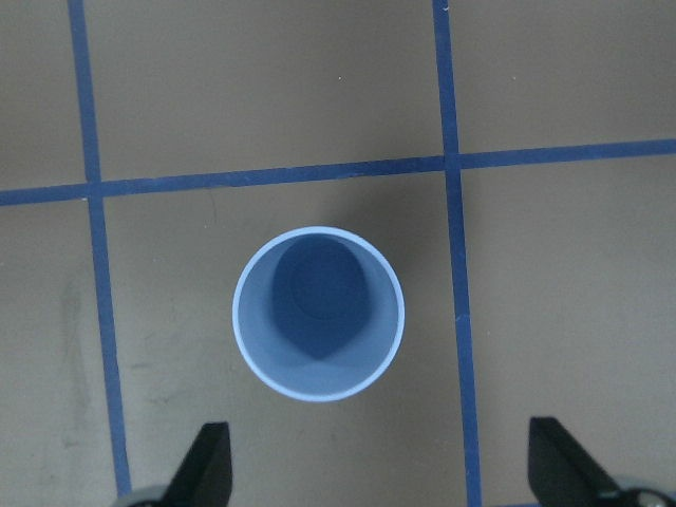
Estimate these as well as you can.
**Question:** How far off is the spot at (264, 86) from whoever took this picture? (in centimetres)
**Answer:** 31.7 cm

**Question:** does the spot at (500, 487) exceed 80 cm in distance from the camera
Return a boolean.
**Answer:** false

**Question:** From where this photo was taken, how far away is the spot at (352, 405)? (in centimetres)
**Answer:** 33.0 cm

**Question:** How long would a straight line from the spot at (500, 487) to the spot at (352, 405) be? (in centimetres)
**Answer:** 11.5 cm

**Question:** If I'm looking through this camera, how far away is the spot at (601, 431)? (in centimetres)
**Answer:** 32.9 cm

**Question:** Give an estimate of the distance between the spot at (601, 431) and the spot at (162, 107). (in centimetres)
**Answer:** 36.2 cm

**Question:** Is the spot at (162, 107) less than 10 cm out from the lens? Return a boolean.
**Answer:** false

**Question:** how far the spot at (579, 425) from the spot at (203, 69)
(in centimetres)
**Answer:** 34.2 cm

